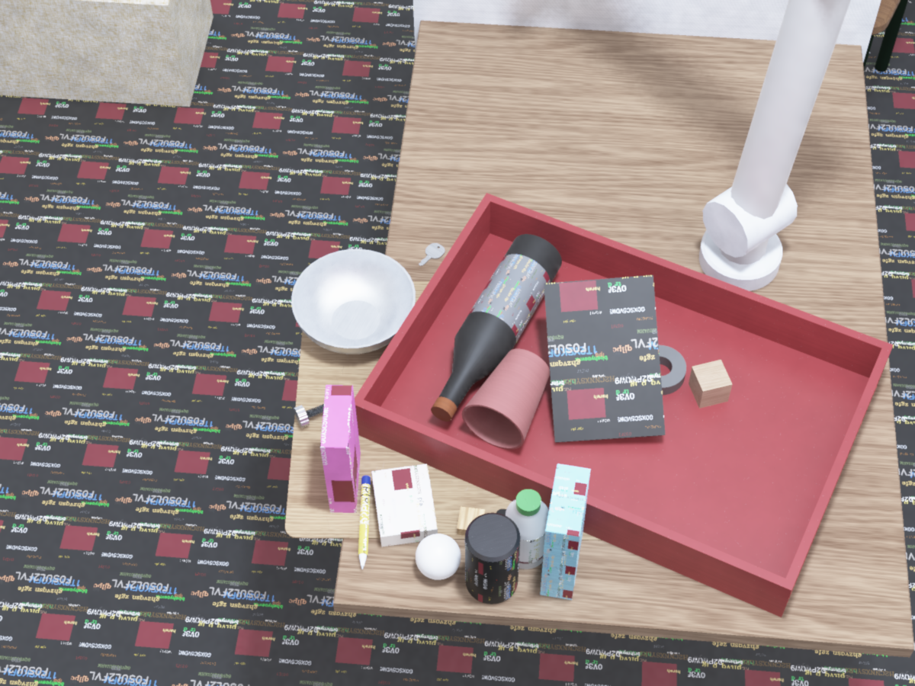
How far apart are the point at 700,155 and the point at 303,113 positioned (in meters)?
1.276

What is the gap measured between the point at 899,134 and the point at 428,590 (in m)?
1.882

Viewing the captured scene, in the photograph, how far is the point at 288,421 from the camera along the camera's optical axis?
2916 millimetres

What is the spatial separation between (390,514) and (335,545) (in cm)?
83.7

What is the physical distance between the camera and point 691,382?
2.073 m

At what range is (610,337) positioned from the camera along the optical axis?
6.667 feet

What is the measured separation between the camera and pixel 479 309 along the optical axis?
2.078m

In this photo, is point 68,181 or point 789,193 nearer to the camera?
point 789,193

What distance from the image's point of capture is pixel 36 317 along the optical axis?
10.044 feet

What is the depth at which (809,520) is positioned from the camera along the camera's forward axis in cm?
196.8

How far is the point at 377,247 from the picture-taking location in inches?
124.33

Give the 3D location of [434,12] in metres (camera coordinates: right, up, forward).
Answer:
(-0.038, 0.537, 2.498)

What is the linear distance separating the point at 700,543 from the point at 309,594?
1.024 metres

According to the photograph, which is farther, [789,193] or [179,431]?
[179,431]

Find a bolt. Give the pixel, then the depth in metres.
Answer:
(306,414), 2.049 metres

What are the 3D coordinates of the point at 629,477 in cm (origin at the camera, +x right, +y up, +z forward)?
(22.5, -17.6, 200.7)

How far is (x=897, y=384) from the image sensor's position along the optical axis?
9.688 feet

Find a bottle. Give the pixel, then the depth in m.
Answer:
[529, 527], 1.857 m

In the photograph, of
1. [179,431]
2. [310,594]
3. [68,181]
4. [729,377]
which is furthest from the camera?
[68,181]
